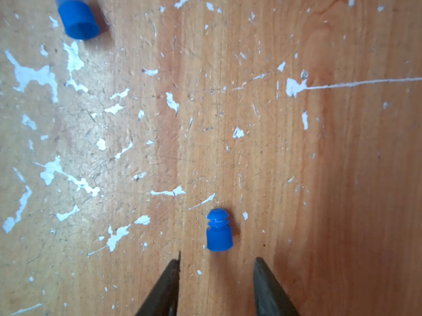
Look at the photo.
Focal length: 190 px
How far the fingers are from the small bright blue plastic stopper seen at column 219, row 230 (m)? Just the number.

0.023

